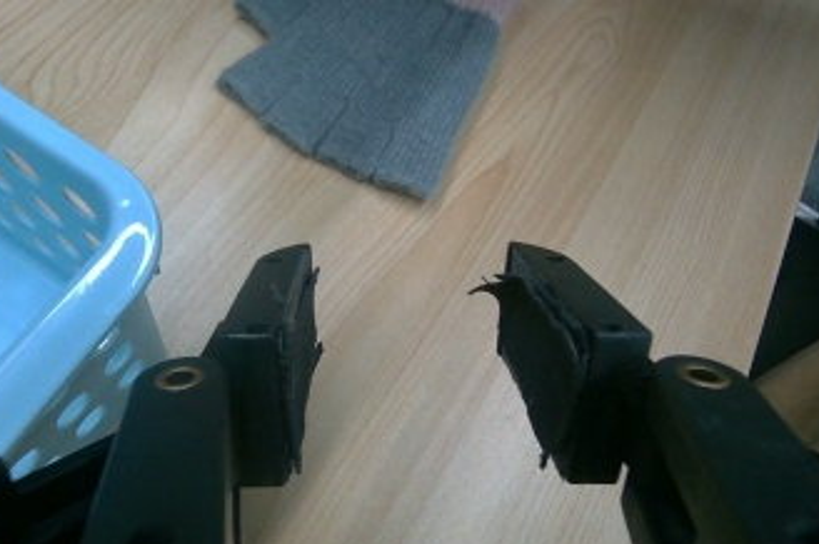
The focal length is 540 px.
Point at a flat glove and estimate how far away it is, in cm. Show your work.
Pixel: (368, 76)
Opposite edges: (265, 44), (467, 112)
Apparent size = √((467 − 265)² + (112 − 44)²) = 213 px
Real size ≈ 8.7 cm
Depth = focal length × real size ÷ apparent size = 540 × 8.7 ÷ 213 = 22.1 cm
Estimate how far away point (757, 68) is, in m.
0.279
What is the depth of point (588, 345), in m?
0.078
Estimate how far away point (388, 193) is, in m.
0.208
